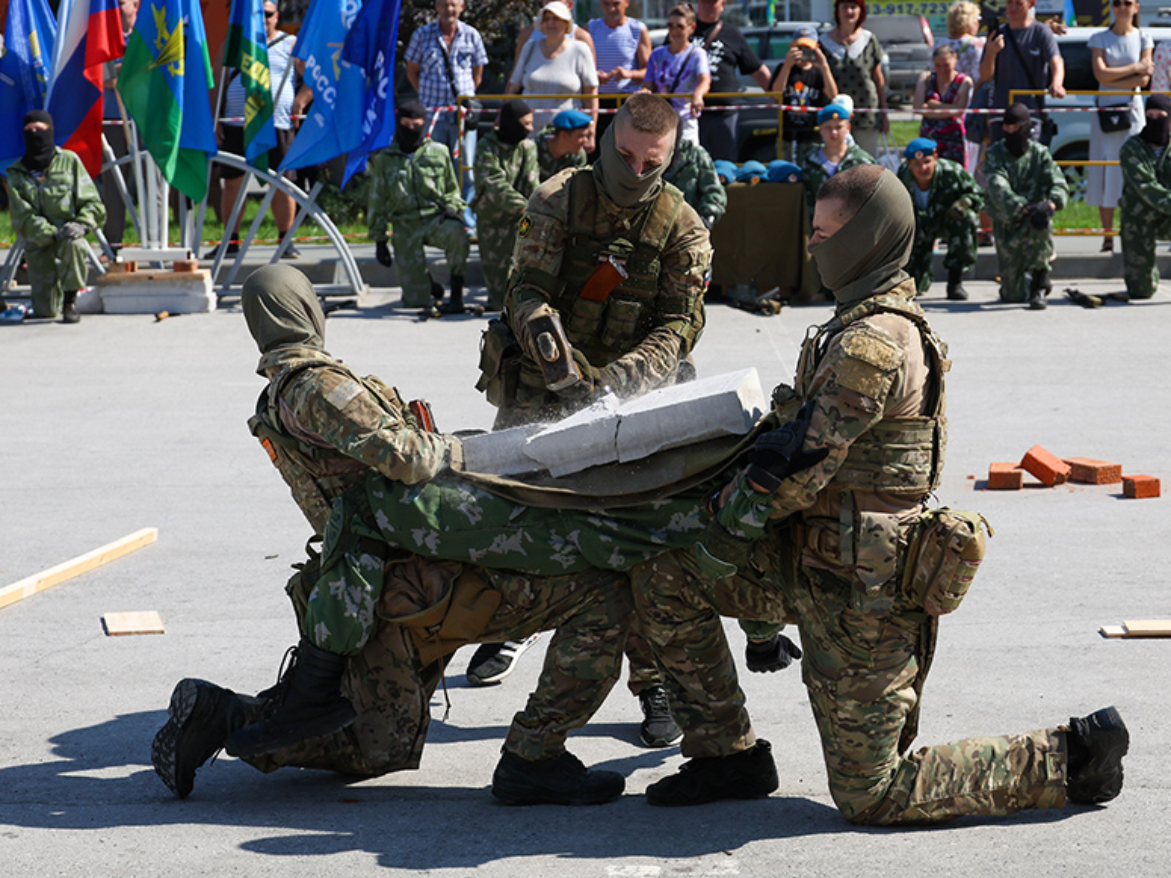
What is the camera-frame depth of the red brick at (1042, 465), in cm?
800.8
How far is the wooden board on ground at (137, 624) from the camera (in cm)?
600.4
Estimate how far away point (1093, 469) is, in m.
7.961
